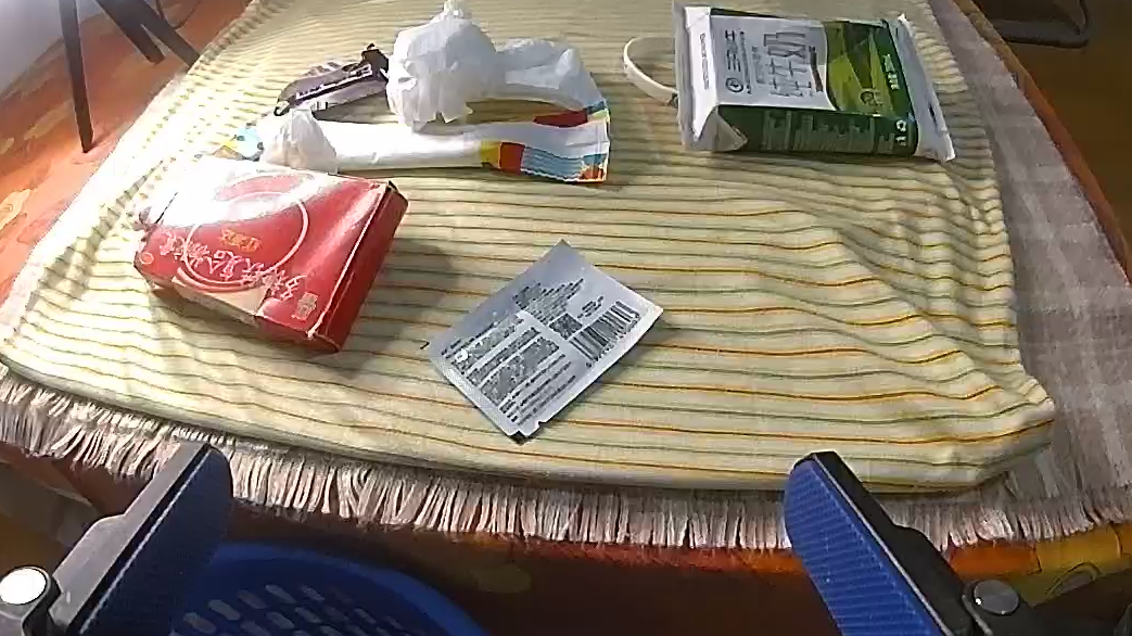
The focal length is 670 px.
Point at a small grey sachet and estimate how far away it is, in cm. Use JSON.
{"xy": [545, 334], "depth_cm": 26.4}
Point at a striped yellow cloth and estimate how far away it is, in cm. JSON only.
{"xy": [771, 281], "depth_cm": 25.9}
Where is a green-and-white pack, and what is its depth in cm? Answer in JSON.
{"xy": [806, 85], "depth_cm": 30.8}
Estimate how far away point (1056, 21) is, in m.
0.95
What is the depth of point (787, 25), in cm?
31.6
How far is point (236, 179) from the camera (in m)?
0.33
